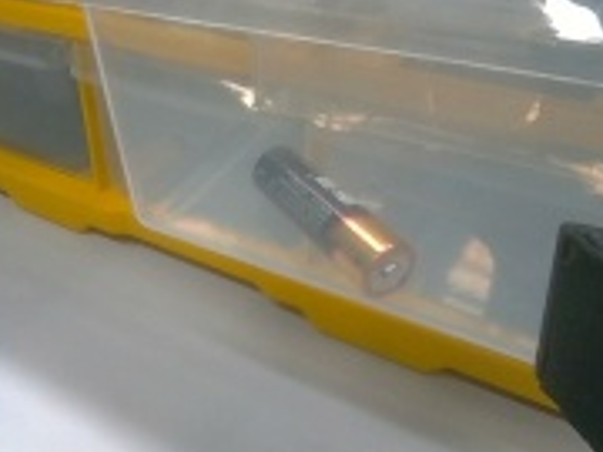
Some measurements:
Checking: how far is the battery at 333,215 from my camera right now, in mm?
152 mm
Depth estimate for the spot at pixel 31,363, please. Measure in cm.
29.7 cm
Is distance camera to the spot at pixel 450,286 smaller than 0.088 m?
No
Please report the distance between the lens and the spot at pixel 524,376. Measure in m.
0.274 m
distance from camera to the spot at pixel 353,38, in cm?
11.2 cm
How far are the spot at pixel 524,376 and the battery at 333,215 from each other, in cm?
15.2 cm
